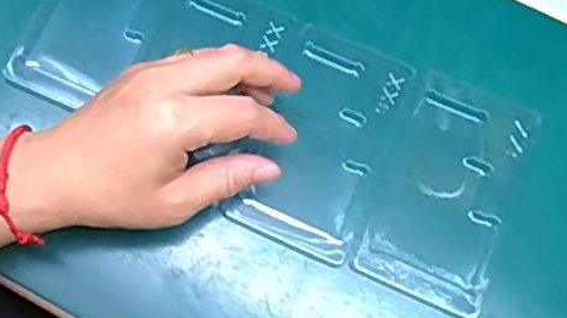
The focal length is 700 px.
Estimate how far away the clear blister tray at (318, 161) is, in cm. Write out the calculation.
Edges: (368, 48), (280, 243)
Real span: about 12.6 cm
Apparent span = sqrt((368 - 280)^2 + (243 - 48)^2) = 214 px
Distance from the camera = focal length * real span / apparent span = 700 * 12.6 / 214 = 41.2 cm
